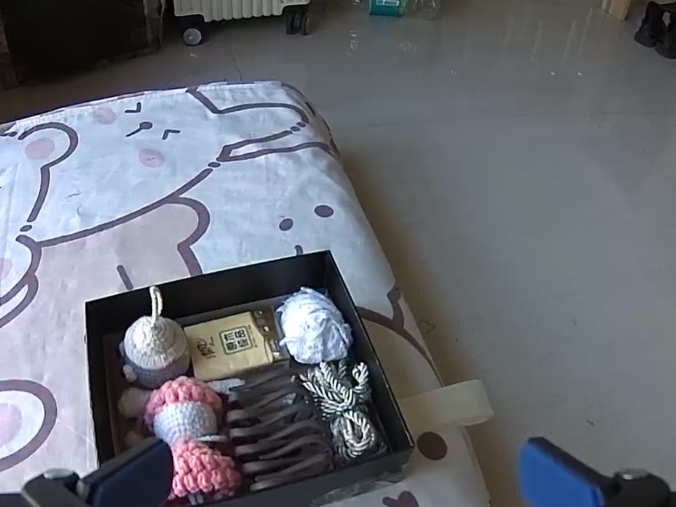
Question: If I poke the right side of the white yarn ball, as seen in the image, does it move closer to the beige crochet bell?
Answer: Yes.

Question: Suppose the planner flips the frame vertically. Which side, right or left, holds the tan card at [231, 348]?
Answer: Left.

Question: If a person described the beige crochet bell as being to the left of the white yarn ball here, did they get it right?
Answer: Yes.

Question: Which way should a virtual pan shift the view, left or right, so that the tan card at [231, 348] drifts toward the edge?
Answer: Right.

